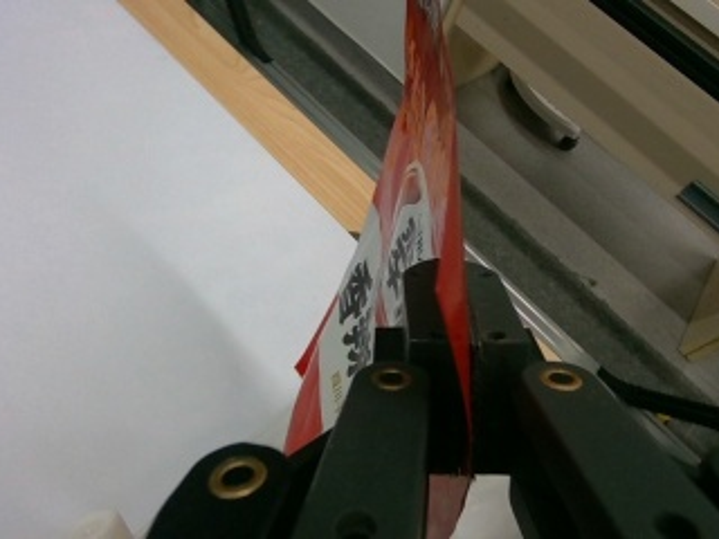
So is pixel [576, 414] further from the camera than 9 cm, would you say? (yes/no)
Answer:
No.
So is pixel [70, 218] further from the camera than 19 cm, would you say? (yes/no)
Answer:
Yes.
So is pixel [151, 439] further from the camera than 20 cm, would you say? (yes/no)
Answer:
Yes.
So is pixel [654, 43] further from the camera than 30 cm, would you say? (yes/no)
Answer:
Yes.
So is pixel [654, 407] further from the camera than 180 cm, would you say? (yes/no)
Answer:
No.
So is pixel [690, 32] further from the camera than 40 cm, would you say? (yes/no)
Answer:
Yes.
